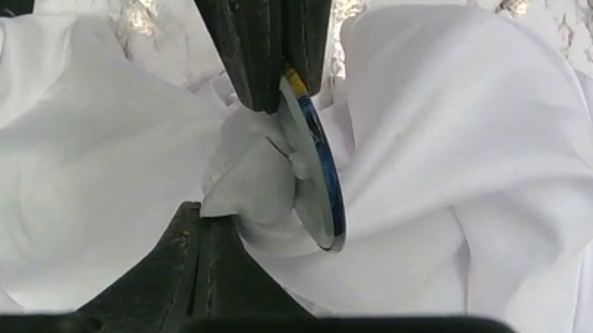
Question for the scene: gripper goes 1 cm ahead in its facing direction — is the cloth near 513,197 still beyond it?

Yes.

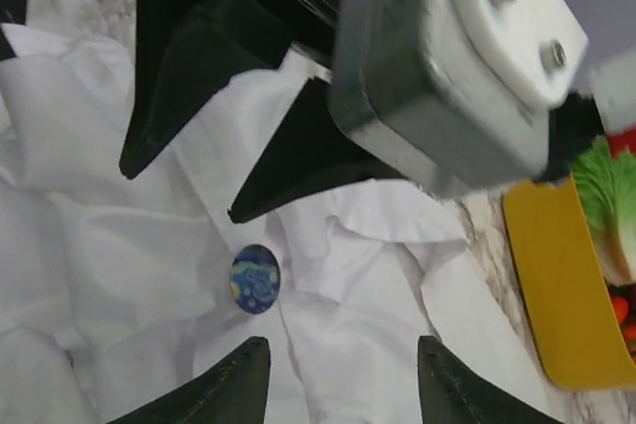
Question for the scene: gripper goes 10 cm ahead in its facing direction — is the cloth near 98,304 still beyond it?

No.

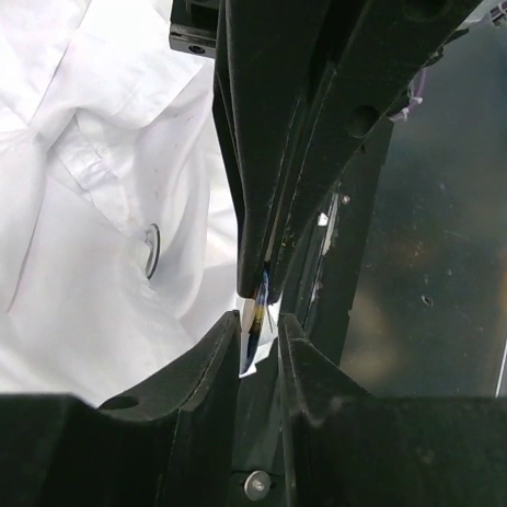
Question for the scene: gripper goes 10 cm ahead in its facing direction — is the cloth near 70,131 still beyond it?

Yes.

